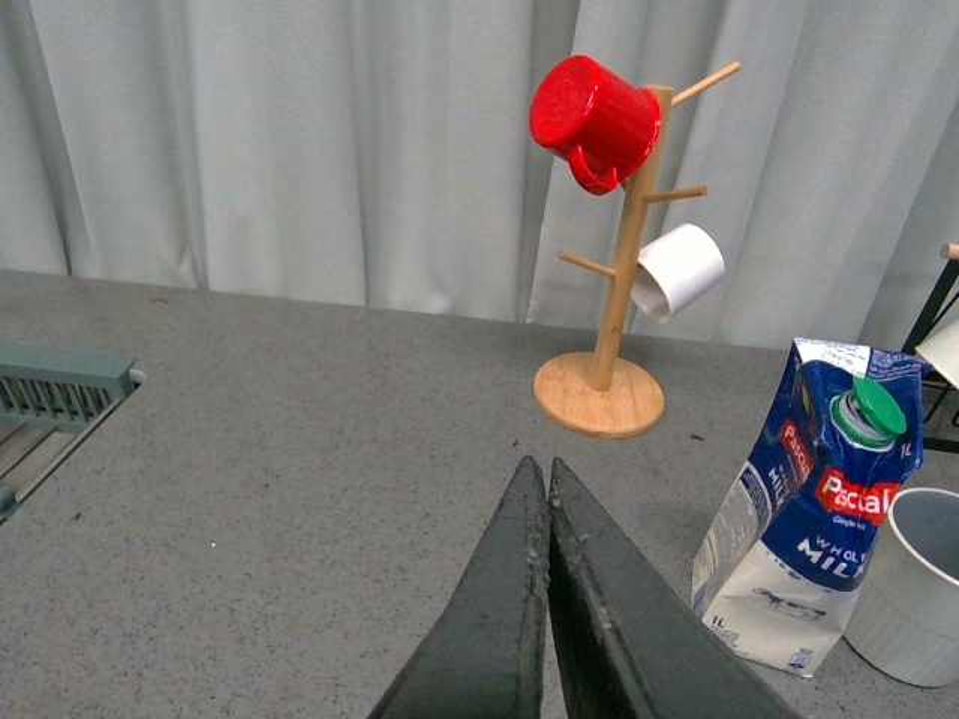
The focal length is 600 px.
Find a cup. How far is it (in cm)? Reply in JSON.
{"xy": [597, 120], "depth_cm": 39.9}
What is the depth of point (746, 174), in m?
0.59
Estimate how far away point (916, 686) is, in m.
0.37
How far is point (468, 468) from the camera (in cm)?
50.8
